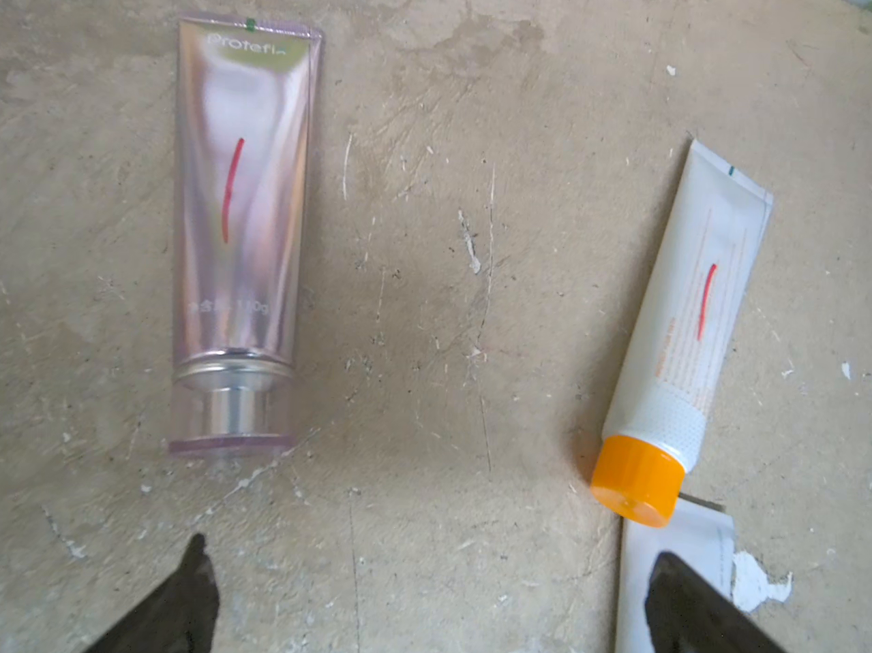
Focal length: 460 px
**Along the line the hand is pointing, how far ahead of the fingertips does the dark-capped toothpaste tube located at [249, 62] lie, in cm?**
Approximately 13.6 cm.

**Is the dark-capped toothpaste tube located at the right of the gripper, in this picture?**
No.

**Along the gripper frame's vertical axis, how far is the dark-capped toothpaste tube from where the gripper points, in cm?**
9.3 cm up.

